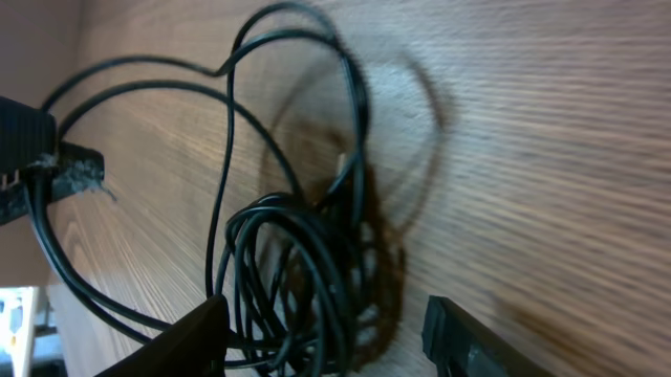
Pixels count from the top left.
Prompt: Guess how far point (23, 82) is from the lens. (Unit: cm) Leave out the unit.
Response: 56.8

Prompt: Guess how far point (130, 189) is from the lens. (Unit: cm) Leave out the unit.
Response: 35.1

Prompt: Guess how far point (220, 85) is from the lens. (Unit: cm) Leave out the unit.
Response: 23.2

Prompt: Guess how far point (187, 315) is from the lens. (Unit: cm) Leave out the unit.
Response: 7.8

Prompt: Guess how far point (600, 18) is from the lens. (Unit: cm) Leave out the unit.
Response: 9.1

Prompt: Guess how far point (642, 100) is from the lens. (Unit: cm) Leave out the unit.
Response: 8.4

